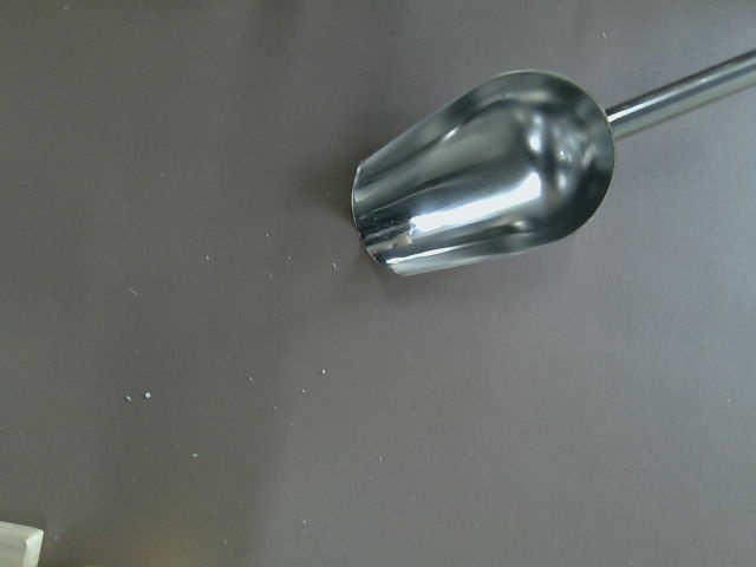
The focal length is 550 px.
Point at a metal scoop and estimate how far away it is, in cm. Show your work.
Location: (502, 171)
Opposite edges: (514, 72), (596, 208)
Span in pixels = √((596 − 514)² + (208 − 72)²) = 159 px
Physical span ≈ 8.8 cm
Depth = focal length × physical span / span in pixels = 550 × 8.8 / 159 = 30.4 cm
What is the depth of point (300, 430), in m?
0.324
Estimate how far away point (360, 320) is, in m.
0.331
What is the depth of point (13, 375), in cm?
31.5
